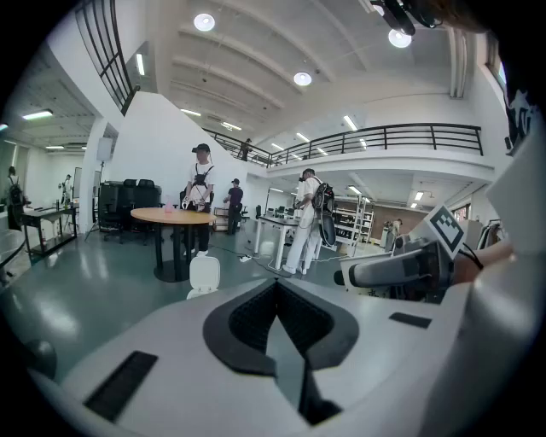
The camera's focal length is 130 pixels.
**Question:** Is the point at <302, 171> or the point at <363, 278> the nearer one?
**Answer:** The point at <363, 278>

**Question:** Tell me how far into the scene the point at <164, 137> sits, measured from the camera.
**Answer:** Roughly 2.32 m

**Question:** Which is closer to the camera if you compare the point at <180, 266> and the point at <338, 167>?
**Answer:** The point at <180, 266>

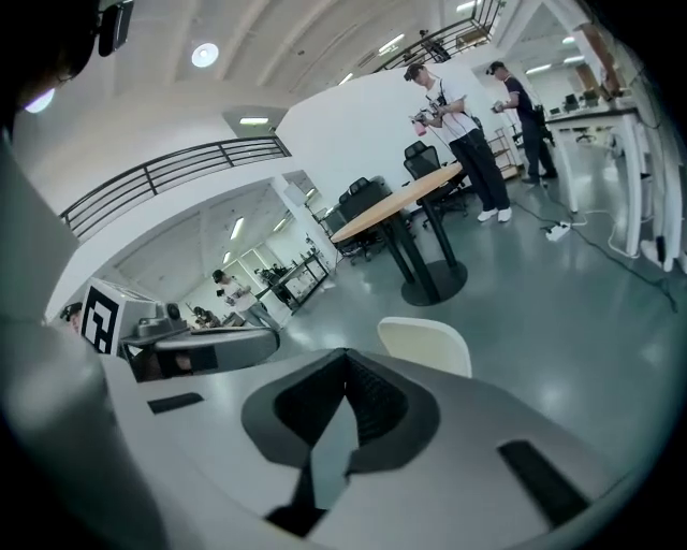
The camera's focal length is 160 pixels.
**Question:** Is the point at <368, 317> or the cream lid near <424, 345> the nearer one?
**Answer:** The cream lid near <424, 345>

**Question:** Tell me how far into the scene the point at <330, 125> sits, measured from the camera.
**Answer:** Roughly 2.48 m

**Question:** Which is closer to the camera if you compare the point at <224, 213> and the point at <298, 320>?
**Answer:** The point at <298, 320>

